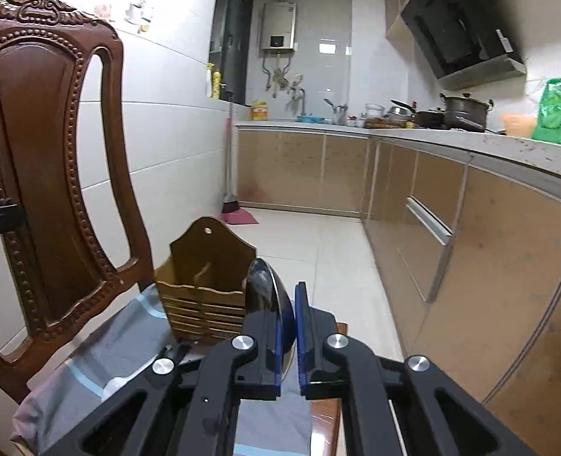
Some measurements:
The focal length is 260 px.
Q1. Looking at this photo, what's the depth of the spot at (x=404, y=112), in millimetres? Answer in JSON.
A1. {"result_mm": 1773}

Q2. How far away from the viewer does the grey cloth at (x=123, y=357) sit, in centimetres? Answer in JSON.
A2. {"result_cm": 34.0}

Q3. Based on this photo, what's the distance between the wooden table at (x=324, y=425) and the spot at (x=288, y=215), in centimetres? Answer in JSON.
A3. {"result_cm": 206.9}

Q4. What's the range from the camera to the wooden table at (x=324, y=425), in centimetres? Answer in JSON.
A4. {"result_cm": 26.1}

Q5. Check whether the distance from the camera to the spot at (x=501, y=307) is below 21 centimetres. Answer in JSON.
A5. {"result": false}

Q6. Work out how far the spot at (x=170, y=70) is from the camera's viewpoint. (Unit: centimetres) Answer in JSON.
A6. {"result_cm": 106.5}

